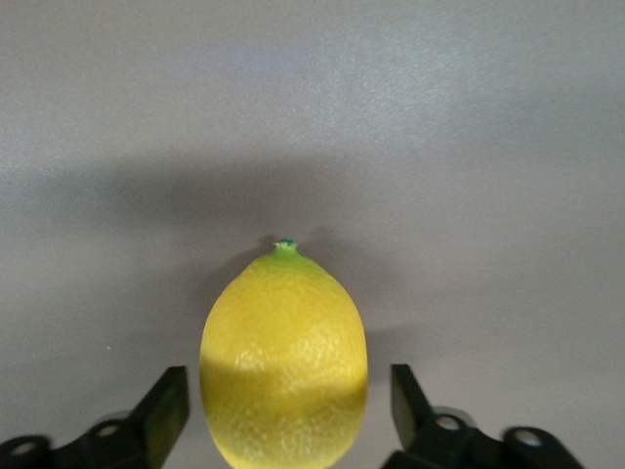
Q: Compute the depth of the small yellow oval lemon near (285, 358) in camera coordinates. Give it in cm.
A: 12.4 centimetres
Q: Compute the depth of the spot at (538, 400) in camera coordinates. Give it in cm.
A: 19.3 centimetres
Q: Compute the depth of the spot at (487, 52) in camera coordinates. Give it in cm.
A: 15.1 centimetres
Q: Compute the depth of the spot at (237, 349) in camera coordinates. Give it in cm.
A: 12.8 centimetres
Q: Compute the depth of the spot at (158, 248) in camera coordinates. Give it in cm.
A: 16.6 centimetres
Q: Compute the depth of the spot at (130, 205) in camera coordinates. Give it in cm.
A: 16.1 centimetres
